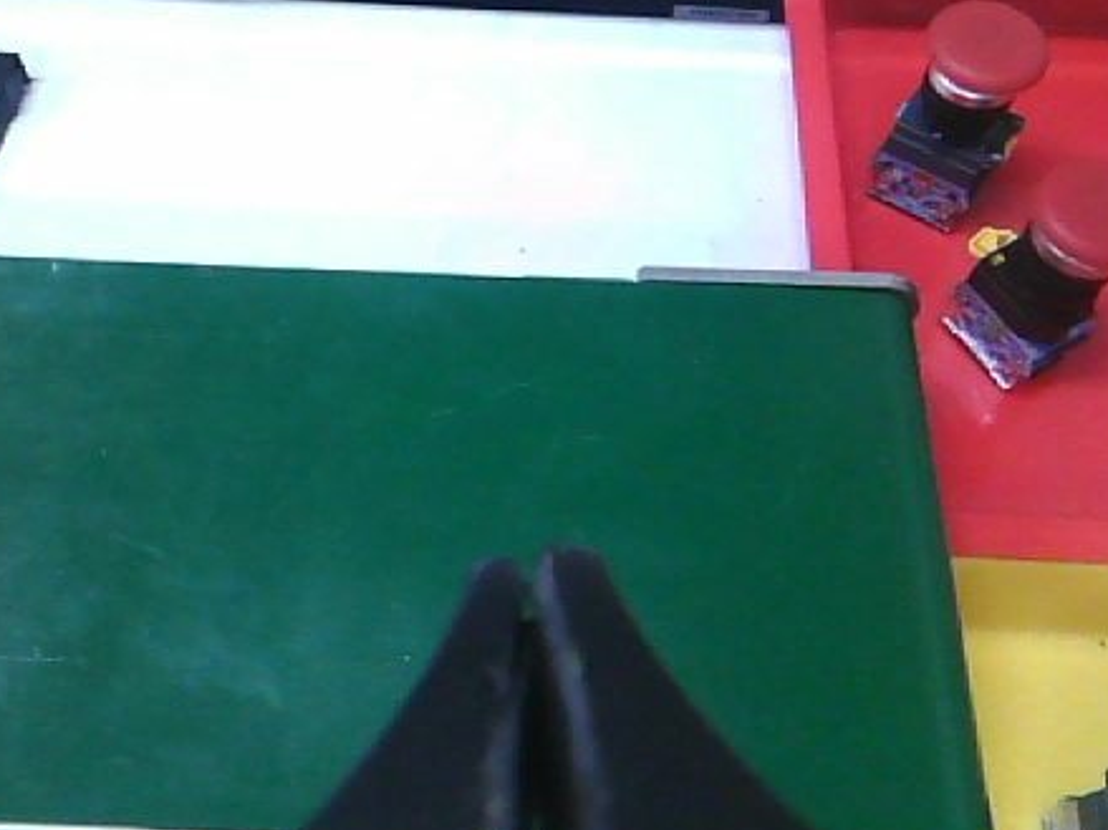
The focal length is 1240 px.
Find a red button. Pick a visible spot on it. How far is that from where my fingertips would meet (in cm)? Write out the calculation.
Where the fingertips would meet: at (557, 654), depth ≈ 11.7 cm
Red button: at (990, 51), depth ≈ 38.4 cm
Forward = object depth - fingertip depth = 38.4 - 11.7 = 26.7 cm
Right of the fingertips ≈ 14.0 cm
Down from the fingertips ≈ -11.2 cm
Distance = √(forward² + right² + down²) = √(26.7² + 14.0² + (-11.2)²) = 32.2 cm
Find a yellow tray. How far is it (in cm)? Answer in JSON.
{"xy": [1101, 664], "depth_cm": 36.1}
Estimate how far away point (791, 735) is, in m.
0.283
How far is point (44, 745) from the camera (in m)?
0.276
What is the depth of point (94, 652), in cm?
28.7
